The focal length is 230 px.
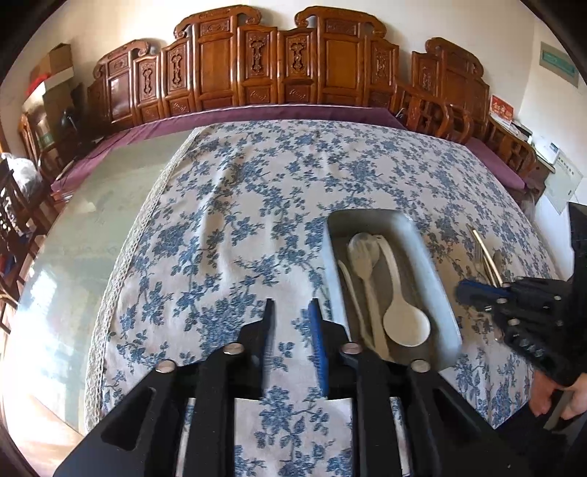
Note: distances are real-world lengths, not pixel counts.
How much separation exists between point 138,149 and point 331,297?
710mm

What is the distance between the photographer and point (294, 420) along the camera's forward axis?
0.574 feet

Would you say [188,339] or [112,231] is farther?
[112,231]

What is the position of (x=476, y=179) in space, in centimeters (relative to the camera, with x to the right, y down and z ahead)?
(52.7, -20.0, 46.7)

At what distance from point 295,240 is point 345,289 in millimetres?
99

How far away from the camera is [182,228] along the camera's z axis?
1.066 feet

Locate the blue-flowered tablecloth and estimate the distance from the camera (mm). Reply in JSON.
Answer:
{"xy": [235, 206], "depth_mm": 356}

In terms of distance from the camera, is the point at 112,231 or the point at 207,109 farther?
the point at 207,109

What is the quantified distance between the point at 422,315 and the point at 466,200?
1.184 ft

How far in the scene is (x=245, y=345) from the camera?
0.087 m

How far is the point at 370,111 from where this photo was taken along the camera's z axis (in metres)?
1.015

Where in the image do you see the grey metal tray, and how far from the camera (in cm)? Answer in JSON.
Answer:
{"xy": [428, 281], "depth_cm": 23.4}

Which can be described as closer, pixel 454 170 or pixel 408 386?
pixel 408 386

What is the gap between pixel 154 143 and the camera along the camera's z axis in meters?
0.547

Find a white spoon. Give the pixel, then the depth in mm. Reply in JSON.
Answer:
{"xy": [405, 323], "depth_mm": 217}

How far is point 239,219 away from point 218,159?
21.4 centimetres

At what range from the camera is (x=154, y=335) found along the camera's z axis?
0.728 feet

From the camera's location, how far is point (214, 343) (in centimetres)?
22.3

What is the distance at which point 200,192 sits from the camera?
1.235 feet

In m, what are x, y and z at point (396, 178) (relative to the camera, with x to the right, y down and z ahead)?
(0.216, -0.150, 0.423)
